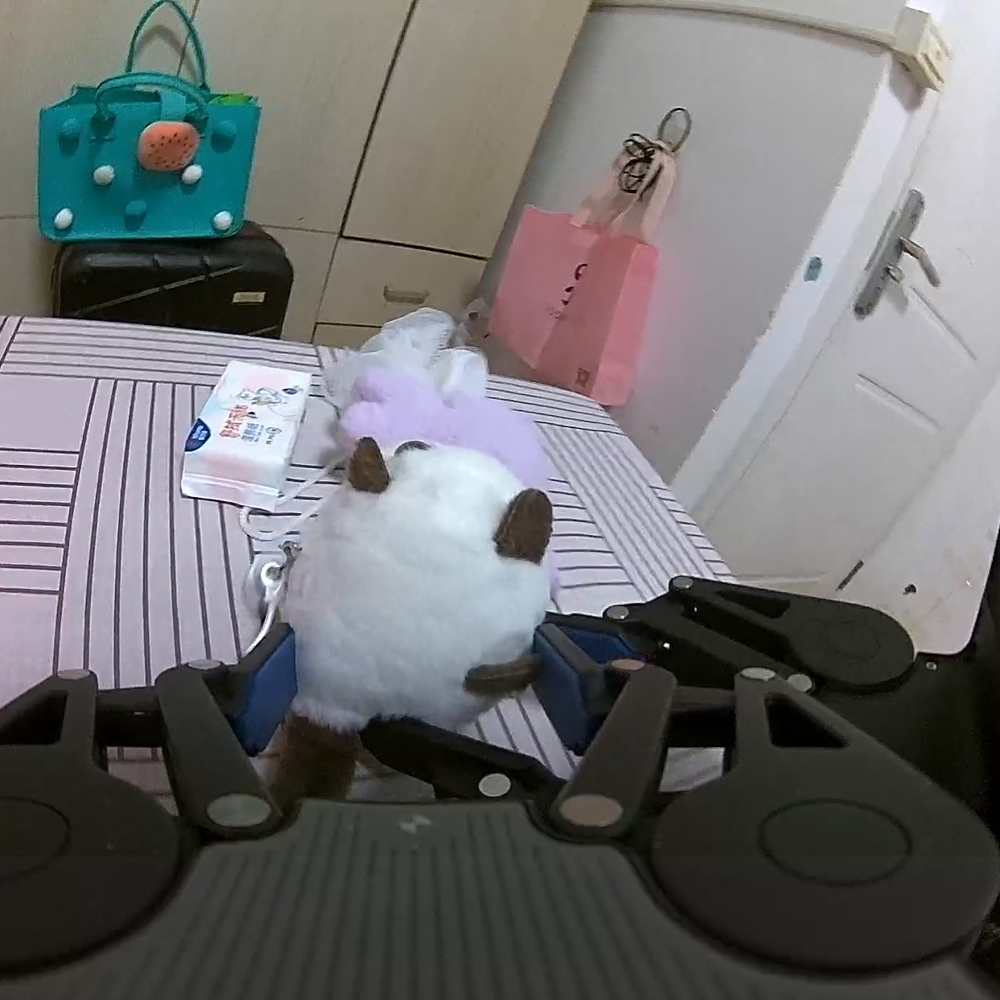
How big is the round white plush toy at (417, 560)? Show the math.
True size ≈ 6.9 cm
Opposite edges: (414, 718), (420, 444)
Size in pixels = √((420 − 414)² + (718 − 444)²) = 274 px
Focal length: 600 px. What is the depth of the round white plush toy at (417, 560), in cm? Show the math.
Depth = focal length × true size / size in pixels = 600 × 6.9 / 274 = 15.1 cm
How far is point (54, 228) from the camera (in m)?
0.64
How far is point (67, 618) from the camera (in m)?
0.17
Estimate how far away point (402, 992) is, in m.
0.04
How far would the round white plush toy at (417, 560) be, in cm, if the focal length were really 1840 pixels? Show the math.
Depth = focal length × true size / size in pixels = 1840 × 6.9 / 274 = 46.3 cm
